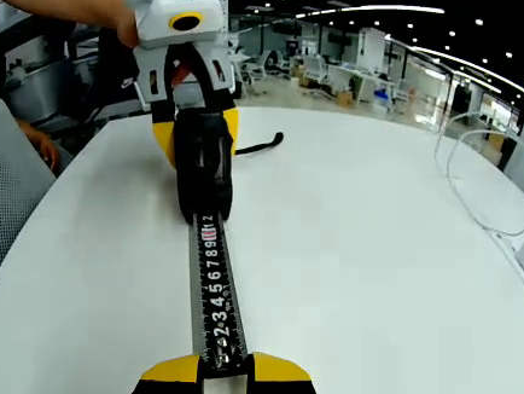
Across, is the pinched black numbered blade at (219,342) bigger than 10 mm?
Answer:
Yes
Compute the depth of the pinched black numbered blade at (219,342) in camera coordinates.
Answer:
Maybe 12.1 cm.
